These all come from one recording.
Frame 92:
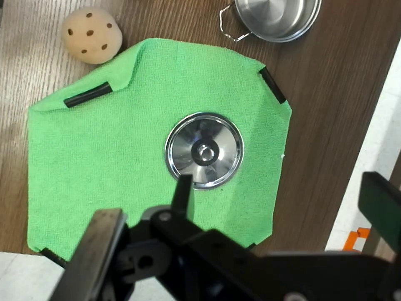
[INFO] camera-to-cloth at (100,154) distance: 0.36 metres.
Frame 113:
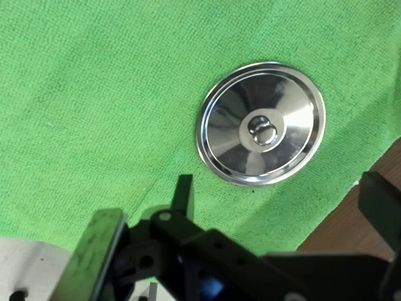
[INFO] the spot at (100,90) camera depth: 0.20 metres.
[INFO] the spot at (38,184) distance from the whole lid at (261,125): 0.17 metres.
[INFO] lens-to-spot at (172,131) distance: 0.22 metres.
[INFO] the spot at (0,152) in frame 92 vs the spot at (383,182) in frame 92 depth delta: 0.21 metres.
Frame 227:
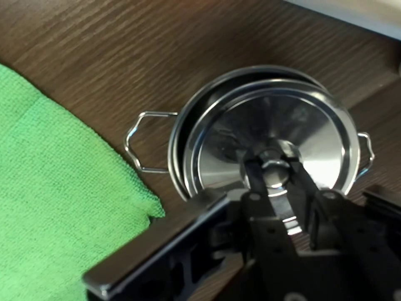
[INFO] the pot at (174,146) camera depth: 0.18 metres.
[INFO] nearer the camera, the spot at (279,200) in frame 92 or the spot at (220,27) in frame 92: The spot at (220,27) in frame 92.
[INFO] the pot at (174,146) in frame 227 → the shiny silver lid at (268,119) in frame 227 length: 0.06 metres.
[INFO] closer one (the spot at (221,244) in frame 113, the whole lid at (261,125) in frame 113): The spot at (221,244) in frame 113.
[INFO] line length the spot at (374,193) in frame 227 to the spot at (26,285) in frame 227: 0.25 metres.
